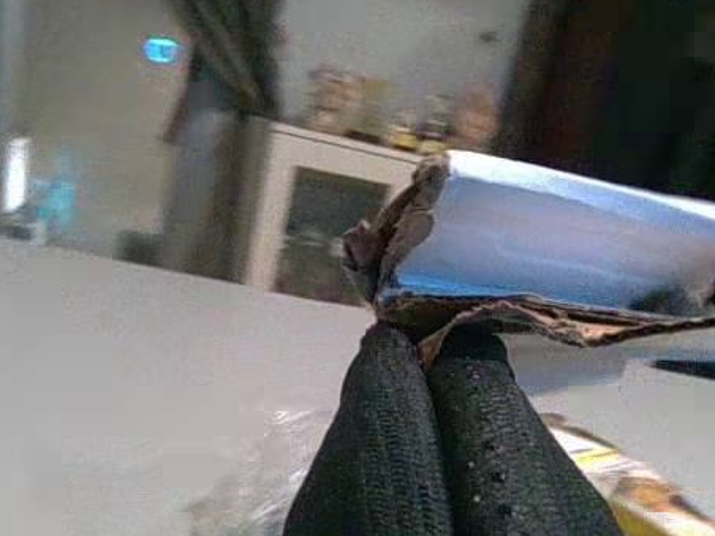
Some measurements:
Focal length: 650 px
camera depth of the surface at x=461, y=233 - 0.10 metres
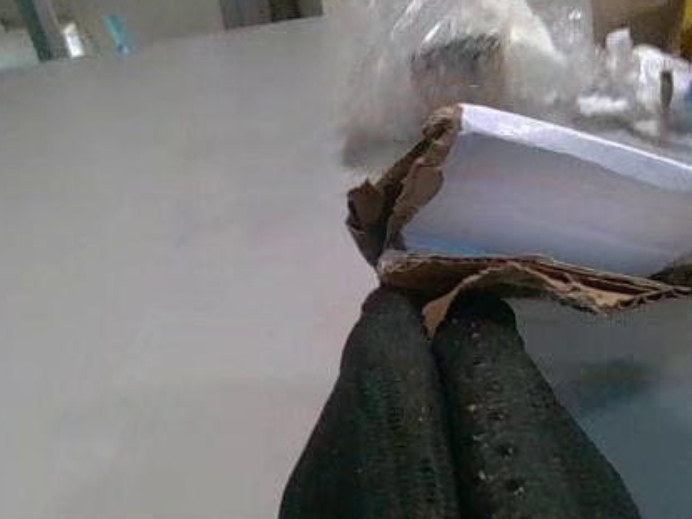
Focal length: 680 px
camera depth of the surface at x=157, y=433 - 0.16 metres
